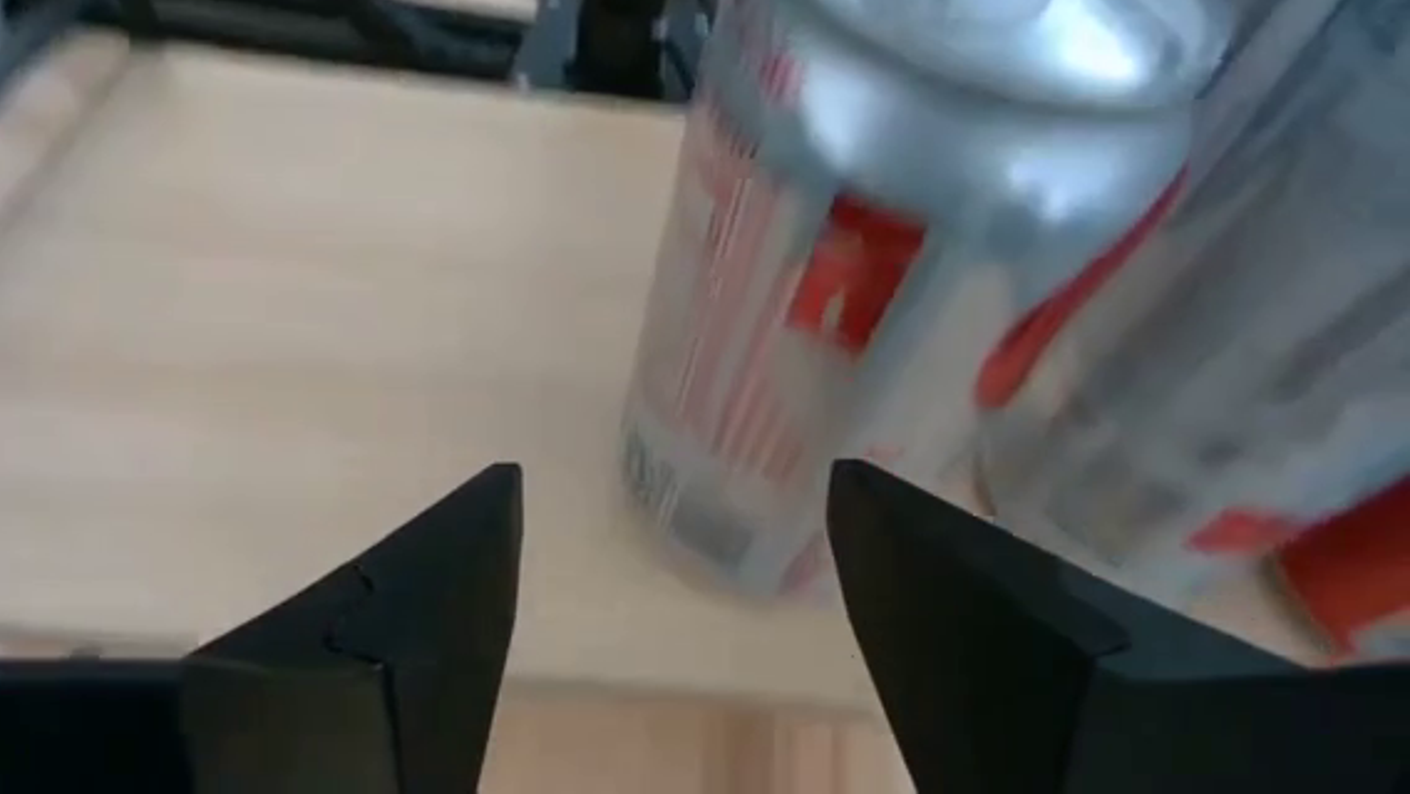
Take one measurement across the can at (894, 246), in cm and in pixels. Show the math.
True size: about 5.7 cm
Endpoints: (679, 172), (1049, 300)
Size in pixels = sqrt((1049 - 679)^2 + (300 - 172)^2) = 392 px
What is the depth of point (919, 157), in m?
0.100
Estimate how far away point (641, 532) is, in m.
0.184
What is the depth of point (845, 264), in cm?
11.1
